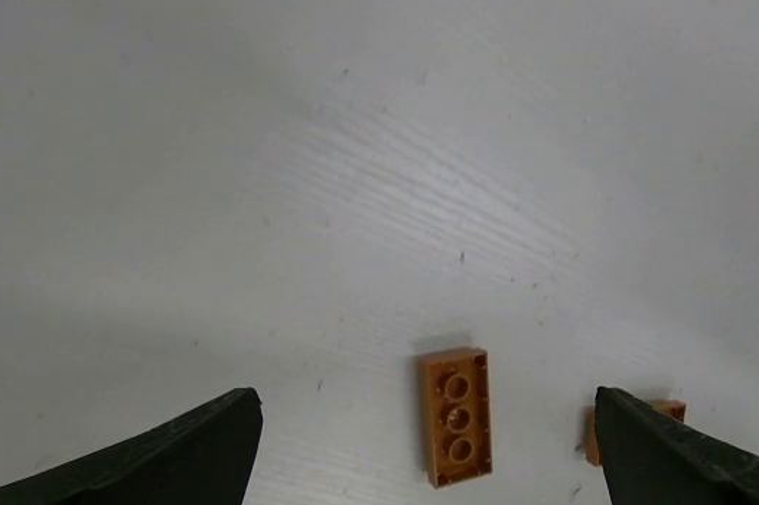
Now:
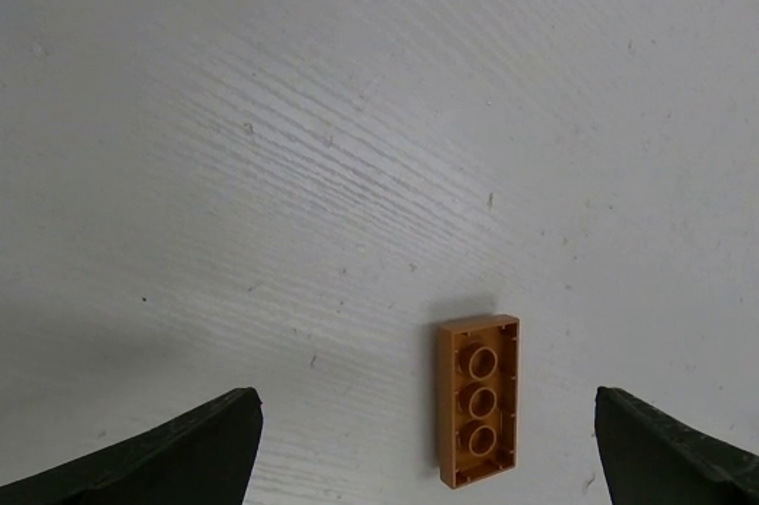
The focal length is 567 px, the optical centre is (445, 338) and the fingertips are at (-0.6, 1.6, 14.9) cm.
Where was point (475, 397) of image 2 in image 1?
[452, 415]
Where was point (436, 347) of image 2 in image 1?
[419, 374]
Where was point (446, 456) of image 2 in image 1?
[430, 462]
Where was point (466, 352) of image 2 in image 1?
[444, 379]
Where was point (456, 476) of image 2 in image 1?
[438, 478]
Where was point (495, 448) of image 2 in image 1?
[474, 456]
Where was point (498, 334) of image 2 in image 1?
[471, 363]
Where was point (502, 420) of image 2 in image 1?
[480, 434]
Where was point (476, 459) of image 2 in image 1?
[458, 465]
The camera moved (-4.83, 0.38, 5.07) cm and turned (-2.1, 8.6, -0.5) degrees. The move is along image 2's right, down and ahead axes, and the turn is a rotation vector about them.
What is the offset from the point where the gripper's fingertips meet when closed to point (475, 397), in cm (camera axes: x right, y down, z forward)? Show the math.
Match in image 1: (452, 415)
Lens distortion: small
Without the rotation = (452, 415) rotated by (2.1, -8.6, 0.5) degrees = (366, 394)
Disparity in x = 366 − 475 = -109 px
Pixels from centre = 366 − 445 = -79 px
Depth = (focal length × move right − pixels from centre × move ahead) / disparity = (567 × (-4.83) − (-79) × 5.07) / (-109) = (-2738.61 − (-400.53)) / (-109) = -2338.08 / (-109) = 21.5 cm
Right of the camera = (x − centre x) × depth / focal length = (475 − 445) × 21.5 / 567 = 1.1 cm
Down from the camera = (y − centre y) × depth / focal length = (397 − 338) × 21.5 / 567 = 2.2 cm
Offset = (right, down, depth) − fingertips = (1.1, 2.2, 21.5) − (-0.6, 1.6, 14.9) = (1.7, 0.6, 6.6) cm
Is that point where the fingertips would close? no
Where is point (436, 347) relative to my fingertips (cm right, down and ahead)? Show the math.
Match in image 1: (419, 374)
Lens distortion: small
Without the rotation = (419, 374) rotated by (2.1, -8.6, 0.5) degrees = (332, 353)
Disparity in x = 332 − 436 = -104 px
Pixels from centre = 332 − 445 = -113 px
Depth = (focal length × move right − pixels from centre × move ahead) / disparity = (567 × (-4.83) − (-113) × 5.07) / (-104) = (-2738.61 − (-572.91)) / (-104) = -2165.7 / (-104) = 20.8 cm
Right of the camera = (x − centre x) × depth / focal length = (436 − 445) × 20.8 / 567 = -0.3 cm
Down from the camera = (y − centre y) × depth / focal length = (347 − 338) × 20.8 / 567 = 0.3 cm
Offset = (right, down, depth) − fingertips = (-0.3, 0.3, 20.8) − (-0.6, 1.6, 14.9) = (0.3, -1.3, 5.9) cm
Is that point where the fingertips would close? no
